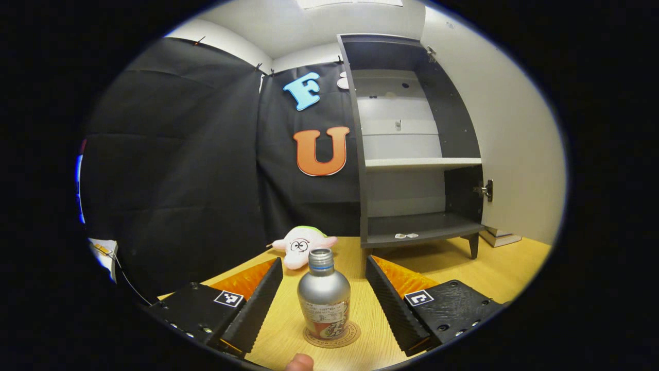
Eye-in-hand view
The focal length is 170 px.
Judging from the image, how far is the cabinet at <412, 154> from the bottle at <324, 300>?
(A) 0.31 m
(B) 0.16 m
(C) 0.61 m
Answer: C
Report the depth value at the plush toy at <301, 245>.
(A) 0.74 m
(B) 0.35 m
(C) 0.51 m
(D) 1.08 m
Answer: C
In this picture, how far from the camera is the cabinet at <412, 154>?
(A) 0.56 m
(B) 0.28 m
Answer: A
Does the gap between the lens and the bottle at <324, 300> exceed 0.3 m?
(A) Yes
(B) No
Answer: B
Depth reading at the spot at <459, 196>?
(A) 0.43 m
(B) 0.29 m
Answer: A
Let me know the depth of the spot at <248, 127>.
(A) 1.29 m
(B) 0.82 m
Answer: B
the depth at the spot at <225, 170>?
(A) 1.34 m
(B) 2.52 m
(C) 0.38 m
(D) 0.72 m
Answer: D
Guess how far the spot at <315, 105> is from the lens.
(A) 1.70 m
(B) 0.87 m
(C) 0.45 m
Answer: B
